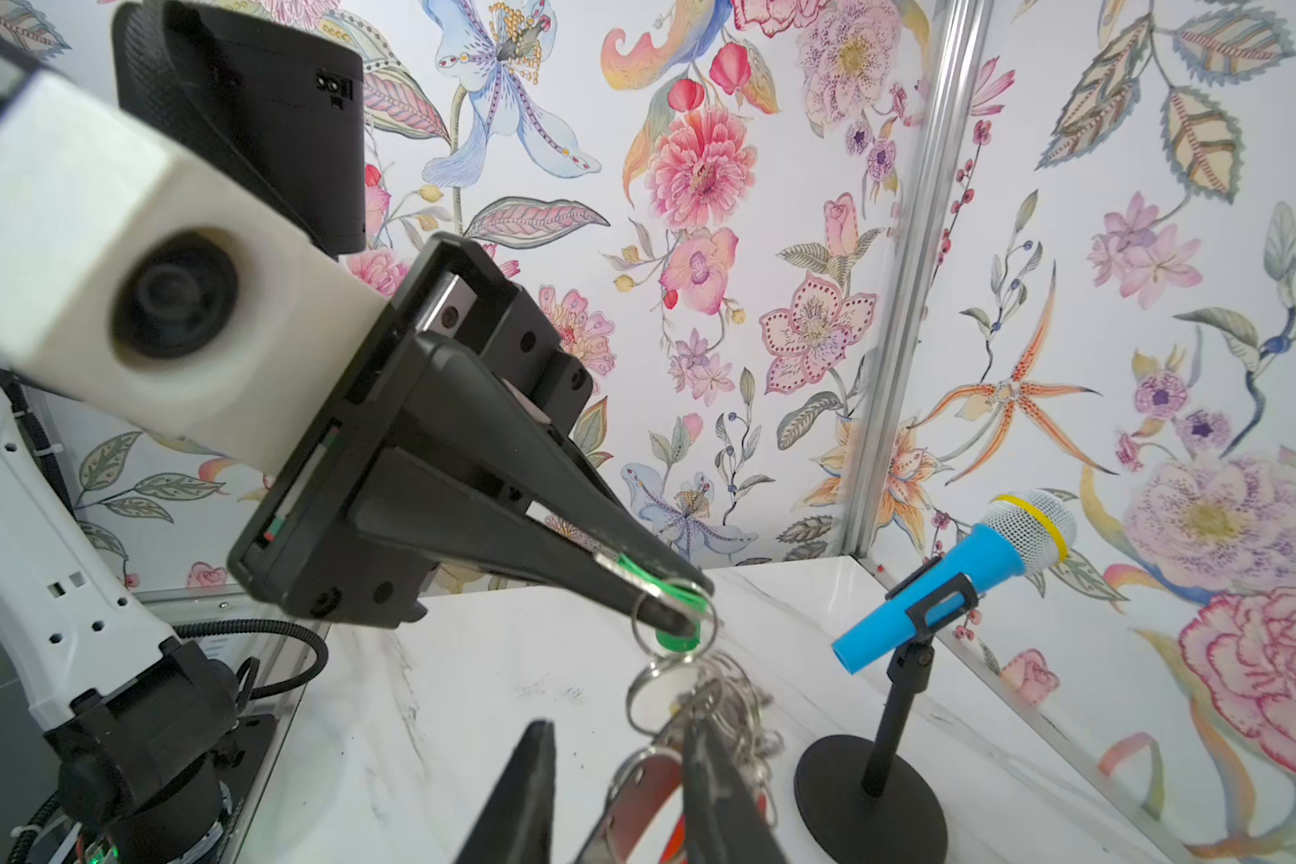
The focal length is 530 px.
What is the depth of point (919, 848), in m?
0.40
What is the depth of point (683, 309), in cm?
67.0
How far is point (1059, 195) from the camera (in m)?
0.53
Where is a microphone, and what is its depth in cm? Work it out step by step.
Position in the image: (1022, 536)
Endpoints: (855, 625), (1066, 509)
Size in the image = √((1066 − 855)² + (625 − 509)²) = 241 px
Actual size ≈ 15.4 cm
Distance from the camera = focal length × actual size ÷ size in the image = 530 × 15.4 ÷ 241 = 33.9 cm
